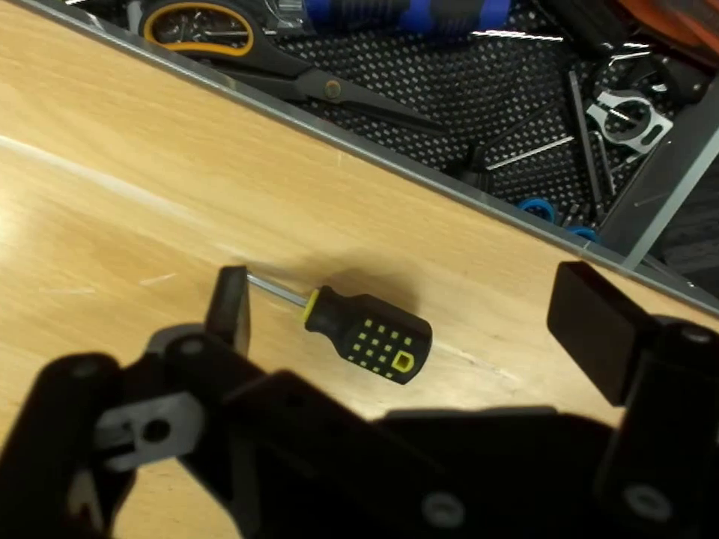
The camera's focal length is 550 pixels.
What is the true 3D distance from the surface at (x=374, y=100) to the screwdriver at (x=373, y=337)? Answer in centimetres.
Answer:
18.0 centimetres
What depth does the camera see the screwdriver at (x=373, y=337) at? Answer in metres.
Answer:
0.247 metres
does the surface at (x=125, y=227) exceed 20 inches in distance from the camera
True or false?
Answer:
False
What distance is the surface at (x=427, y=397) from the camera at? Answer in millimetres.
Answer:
307 millimetres
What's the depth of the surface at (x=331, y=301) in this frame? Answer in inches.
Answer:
10.0 inches
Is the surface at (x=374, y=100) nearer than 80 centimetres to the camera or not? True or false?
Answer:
True
